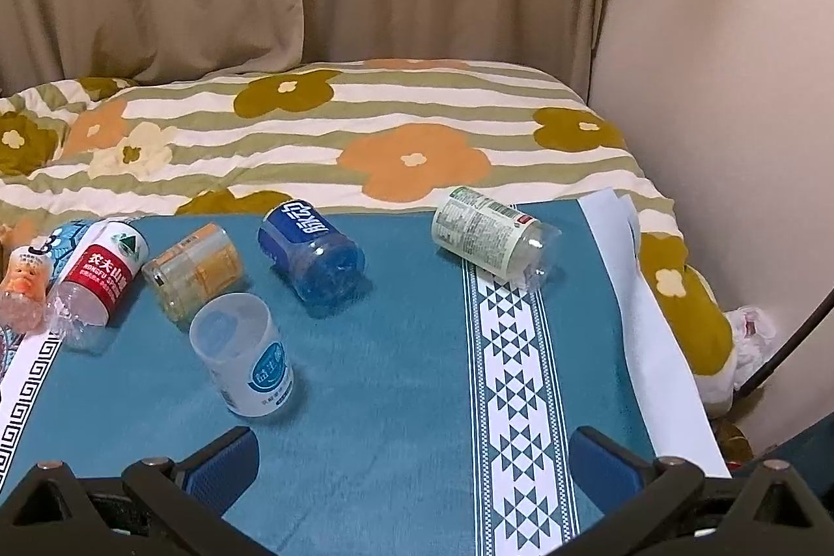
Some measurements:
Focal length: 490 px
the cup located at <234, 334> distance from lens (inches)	12.9
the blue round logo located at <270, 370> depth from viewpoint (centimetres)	31.4
